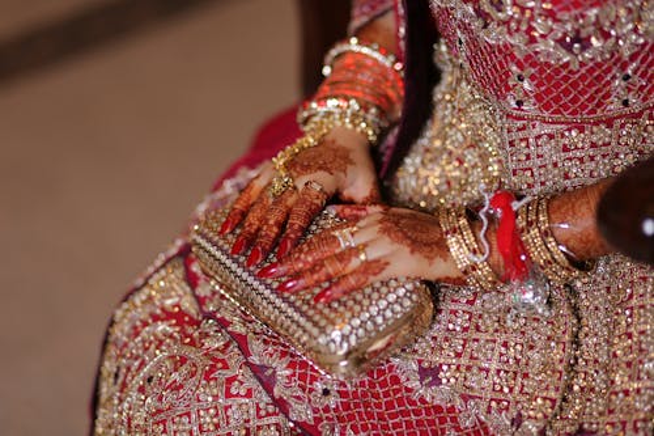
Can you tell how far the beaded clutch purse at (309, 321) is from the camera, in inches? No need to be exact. 41 in
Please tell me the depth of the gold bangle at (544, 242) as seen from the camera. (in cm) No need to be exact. 107 cm
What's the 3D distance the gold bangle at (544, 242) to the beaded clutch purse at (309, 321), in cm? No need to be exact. 19 cm
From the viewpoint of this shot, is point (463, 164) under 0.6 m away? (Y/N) N
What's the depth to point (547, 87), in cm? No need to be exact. 109 cm
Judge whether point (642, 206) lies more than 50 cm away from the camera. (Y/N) Y
